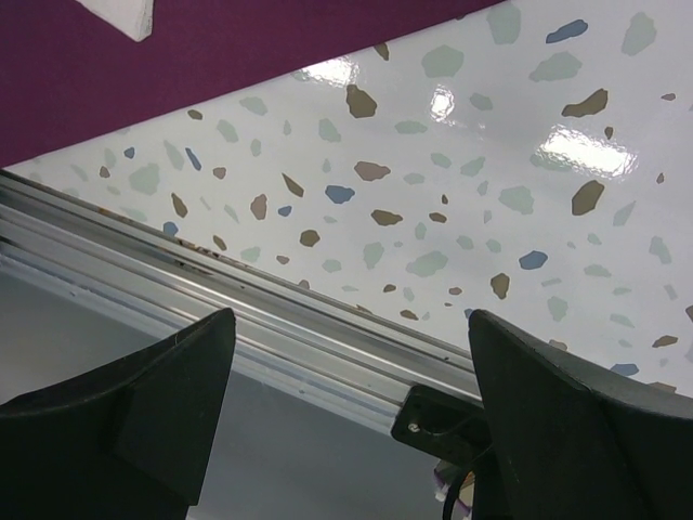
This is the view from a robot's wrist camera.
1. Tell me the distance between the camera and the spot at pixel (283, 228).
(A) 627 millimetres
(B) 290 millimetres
(B) 290 millimetres
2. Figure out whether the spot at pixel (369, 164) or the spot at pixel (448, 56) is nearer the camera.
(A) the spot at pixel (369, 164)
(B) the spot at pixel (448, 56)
(B) the spot at pixel (448, 56)
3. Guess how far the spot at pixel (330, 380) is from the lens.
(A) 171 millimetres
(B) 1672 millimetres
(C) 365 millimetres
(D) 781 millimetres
(C) 365 millimetres
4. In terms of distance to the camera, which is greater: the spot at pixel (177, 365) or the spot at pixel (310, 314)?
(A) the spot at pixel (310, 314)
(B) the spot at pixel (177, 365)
(A) the spot at pixel (310, 314)
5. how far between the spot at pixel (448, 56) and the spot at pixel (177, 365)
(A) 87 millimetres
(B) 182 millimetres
(B) 182 millimetres
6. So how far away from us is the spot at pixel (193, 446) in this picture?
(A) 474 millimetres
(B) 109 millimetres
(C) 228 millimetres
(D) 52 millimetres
(B) 109 millimetres
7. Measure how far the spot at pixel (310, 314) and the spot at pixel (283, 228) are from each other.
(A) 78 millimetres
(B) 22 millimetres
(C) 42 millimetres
(A) 78 millimetres
